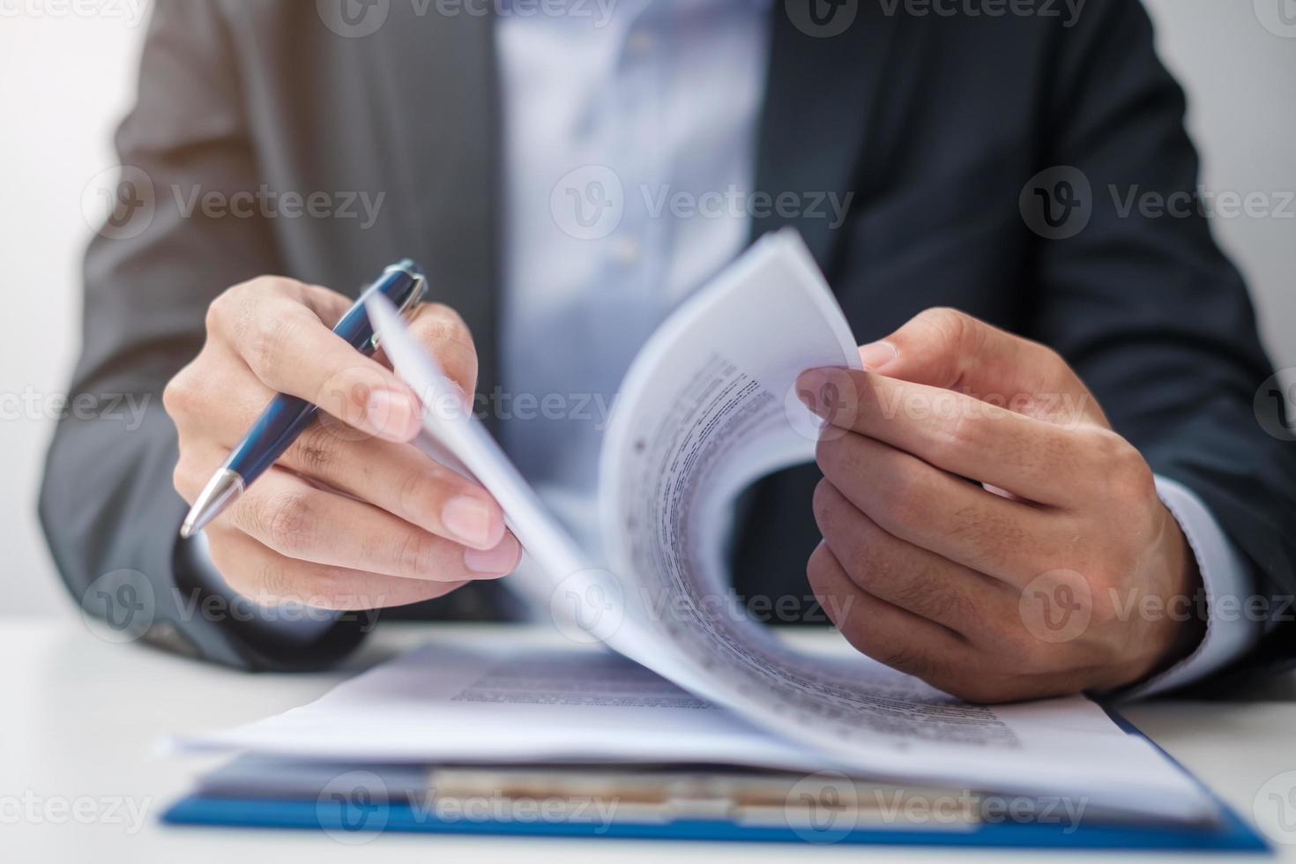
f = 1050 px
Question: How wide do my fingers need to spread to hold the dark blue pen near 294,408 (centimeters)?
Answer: 1

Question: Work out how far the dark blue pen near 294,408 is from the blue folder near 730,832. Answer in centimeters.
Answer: 16

